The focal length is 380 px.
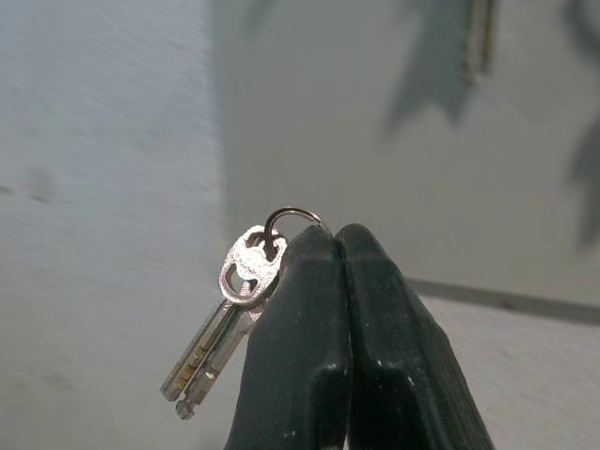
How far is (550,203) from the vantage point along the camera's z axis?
12.9 centimetres

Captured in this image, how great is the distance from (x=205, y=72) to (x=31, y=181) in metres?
0.146

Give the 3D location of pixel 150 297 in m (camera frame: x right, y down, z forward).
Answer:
(-0.090, 0.044, 0.230)

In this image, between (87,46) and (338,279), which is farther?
(87,46)

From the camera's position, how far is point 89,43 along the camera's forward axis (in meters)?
0.175

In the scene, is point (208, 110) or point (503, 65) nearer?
point (503, 65)

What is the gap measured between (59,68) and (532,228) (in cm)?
22.5

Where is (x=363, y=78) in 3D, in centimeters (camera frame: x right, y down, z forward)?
(2.2, -5.2, 13.4)

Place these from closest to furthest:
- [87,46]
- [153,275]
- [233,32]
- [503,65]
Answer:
[503,65] < [233,32] < [87,46] < [153,275]

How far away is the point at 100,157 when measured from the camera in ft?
0.648

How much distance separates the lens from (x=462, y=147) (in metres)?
0.129

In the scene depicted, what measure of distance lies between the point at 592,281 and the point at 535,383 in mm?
57

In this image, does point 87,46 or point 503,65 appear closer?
point 503,65

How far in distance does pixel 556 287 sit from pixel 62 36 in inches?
9.60

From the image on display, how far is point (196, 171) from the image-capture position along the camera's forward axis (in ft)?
0.587

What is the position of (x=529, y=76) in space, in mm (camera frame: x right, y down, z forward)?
(70, -45, 114)

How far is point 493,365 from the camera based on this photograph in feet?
0.556

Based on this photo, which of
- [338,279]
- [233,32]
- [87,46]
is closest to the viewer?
[338,279]

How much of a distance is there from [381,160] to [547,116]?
0.176ft

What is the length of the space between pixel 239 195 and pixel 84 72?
0.097 meters

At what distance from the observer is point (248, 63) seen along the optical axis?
149 millimetres

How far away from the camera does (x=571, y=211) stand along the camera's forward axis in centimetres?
12.8

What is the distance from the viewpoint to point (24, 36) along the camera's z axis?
0.192 metres
